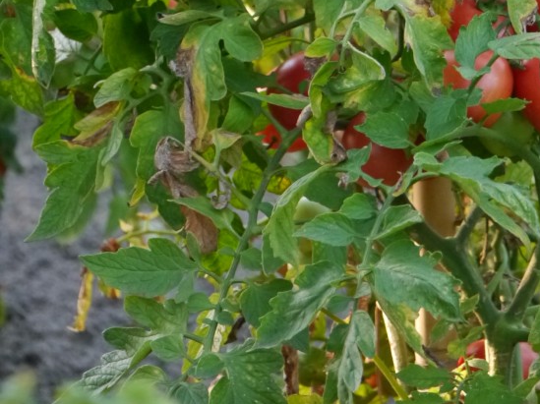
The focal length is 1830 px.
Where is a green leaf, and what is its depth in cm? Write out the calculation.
Position in the image: (143, 268)
Endpoints: (85, 266), (196, 268)
Size in pixels = sqrt((196 - 85)**2 + (268 - 266)**2) = 111 px
Real size ~ 6.7 cm
Depth = focal length * real size / size in pixels = 1830 * 6.7 / 111 = 110.5 cm
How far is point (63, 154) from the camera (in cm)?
116.4
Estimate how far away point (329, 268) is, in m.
1.036
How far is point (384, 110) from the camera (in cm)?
110.1
